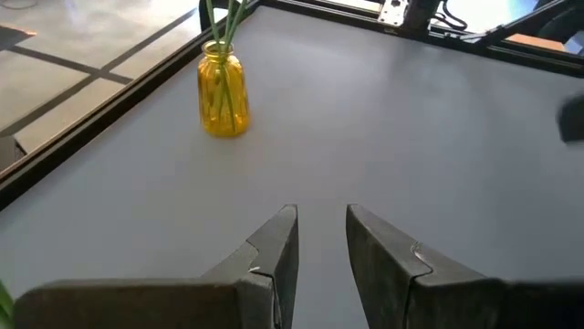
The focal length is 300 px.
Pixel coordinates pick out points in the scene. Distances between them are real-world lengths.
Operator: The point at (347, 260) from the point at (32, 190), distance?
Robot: 13.4 inches
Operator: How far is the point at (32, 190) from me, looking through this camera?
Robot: 12.3 inches
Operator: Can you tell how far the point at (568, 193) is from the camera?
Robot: 15.1 inches
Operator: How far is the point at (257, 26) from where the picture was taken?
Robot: 24.5 inches
